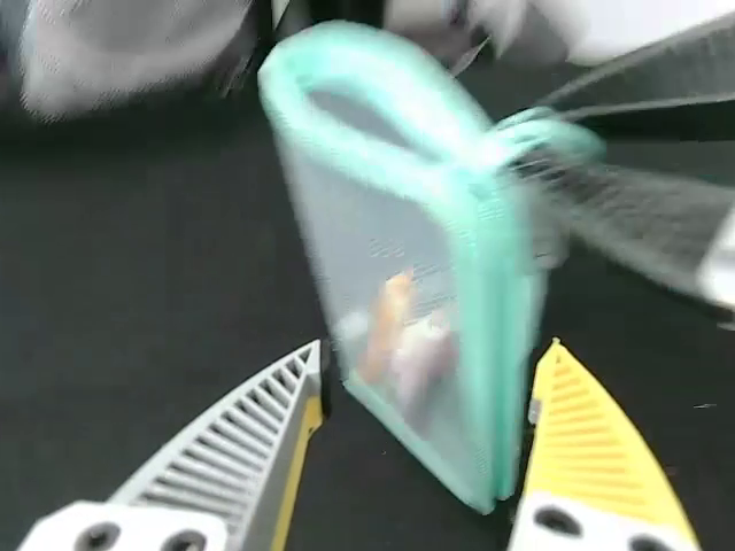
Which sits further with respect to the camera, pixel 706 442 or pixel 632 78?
pixel 706 442

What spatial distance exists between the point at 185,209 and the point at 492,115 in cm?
28.4

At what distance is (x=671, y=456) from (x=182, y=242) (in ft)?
1.171

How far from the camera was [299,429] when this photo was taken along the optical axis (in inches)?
4.33

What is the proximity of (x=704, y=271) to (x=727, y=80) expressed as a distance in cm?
4.3

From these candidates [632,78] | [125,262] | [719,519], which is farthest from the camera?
[125,262]

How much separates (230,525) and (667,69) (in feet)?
0.430

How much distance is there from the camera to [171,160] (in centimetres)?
44.7

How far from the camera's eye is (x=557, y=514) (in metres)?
0.077

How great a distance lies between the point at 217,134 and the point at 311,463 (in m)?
0.296

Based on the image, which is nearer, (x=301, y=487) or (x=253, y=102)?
(x=301, y=487)

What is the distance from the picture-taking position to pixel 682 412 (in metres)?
0.325

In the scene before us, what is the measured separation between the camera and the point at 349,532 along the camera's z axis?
0.289 m

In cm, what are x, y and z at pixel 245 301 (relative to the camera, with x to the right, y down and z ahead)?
(-7.8, 2.3, 37.1)

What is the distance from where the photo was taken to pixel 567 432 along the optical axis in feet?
0.324

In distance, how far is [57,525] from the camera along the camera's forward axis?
0.072 m

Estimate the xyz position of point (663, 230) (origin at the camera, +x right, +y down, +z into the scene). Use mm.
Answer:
(67, -9, 114)

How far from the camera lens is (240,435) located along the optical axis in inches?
3.88

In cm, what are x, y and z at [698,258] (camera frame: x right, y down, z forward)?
(7.0, -0.2, 10.7)

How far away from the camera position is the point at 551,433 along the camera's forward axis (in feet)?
0.325

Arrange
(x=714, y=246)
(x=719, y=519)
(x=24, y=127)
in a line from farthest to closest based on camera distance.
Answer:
1. (x=24, y=127)
2. (x=719, y=519)
3. (x=714, y=246)

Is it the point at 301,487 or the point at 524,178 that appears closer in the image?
the point at 524,178

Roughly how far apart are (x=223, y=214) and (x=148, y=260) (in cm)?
6.6
